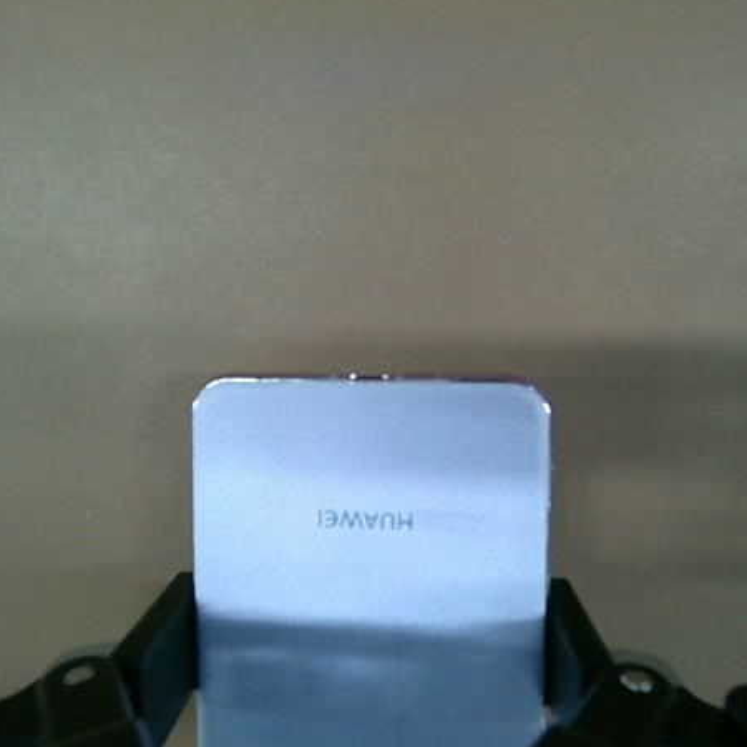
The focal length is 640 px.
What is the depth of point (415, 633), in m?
0.13
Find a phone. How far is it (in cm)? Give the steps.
Pixel: (372, 508)
Edges: (195, 568), (546, 568)
Apparent size = 546 - 195 = 351 px
True size ≈ 7.2 cm
Depth = focal length × true size / apparent size = 640 × 7.2 / 351 = 13.1 cm
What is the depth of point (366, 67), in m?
0.15
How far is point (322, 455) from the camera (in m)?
0.13
